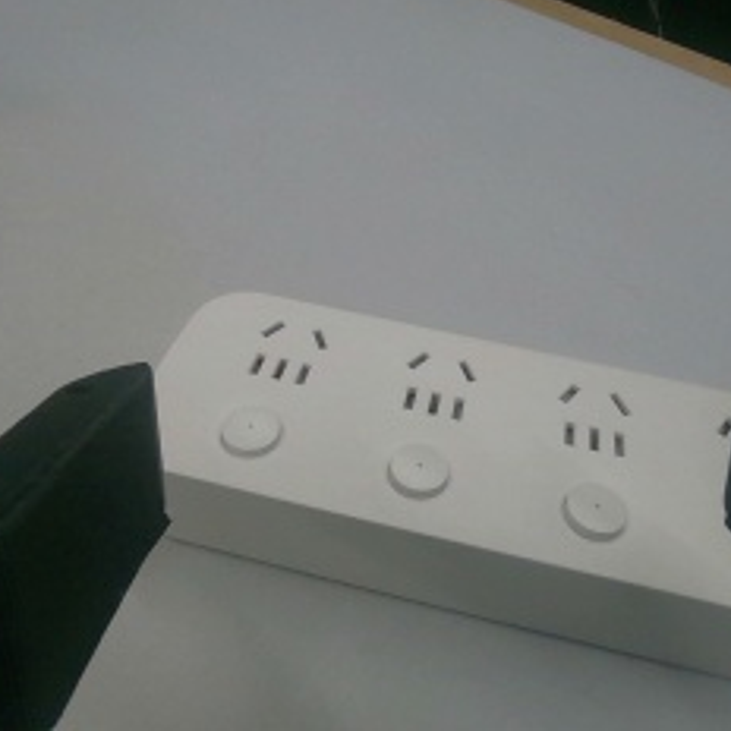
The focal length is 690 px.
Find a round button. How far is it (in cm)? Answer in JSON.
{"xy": [417, 467], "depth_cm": 16.1}
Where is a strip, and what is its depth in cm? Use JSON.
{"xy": [489, 496], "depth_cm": 16.0}
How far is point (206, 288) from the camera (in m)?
0.25
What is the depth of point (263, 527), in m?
0.16
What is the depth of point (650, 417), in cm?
18.1
